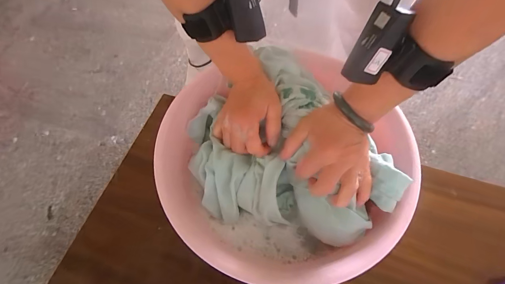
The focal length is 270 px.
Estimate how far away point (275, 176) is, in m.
0.321
